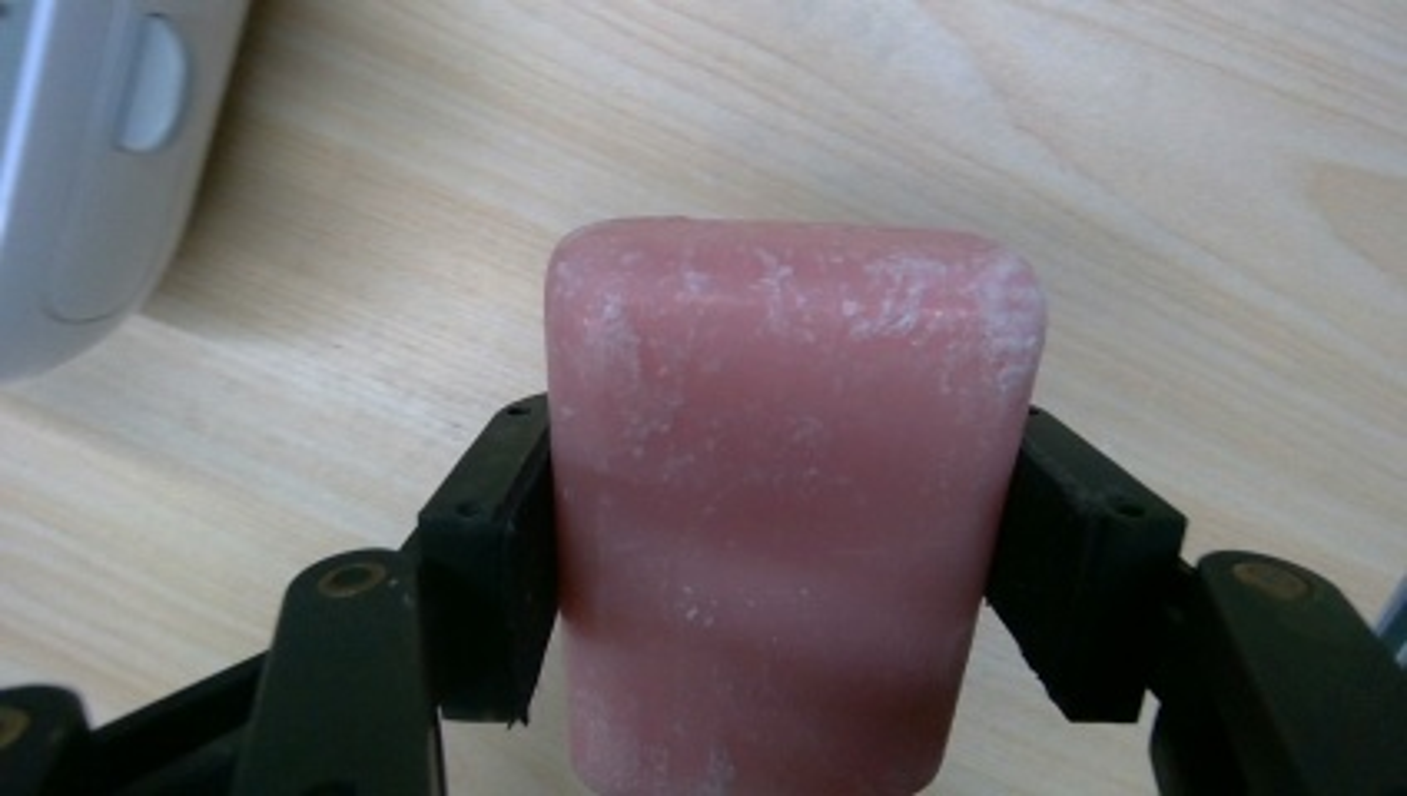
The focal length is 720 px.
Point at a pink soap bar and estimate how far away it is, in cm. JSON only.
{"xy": [794, 359], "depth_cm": 7.1}
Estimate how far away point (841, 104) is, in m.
0.141
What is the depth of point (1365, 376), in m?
0.142
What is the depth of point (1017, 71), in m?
0.138
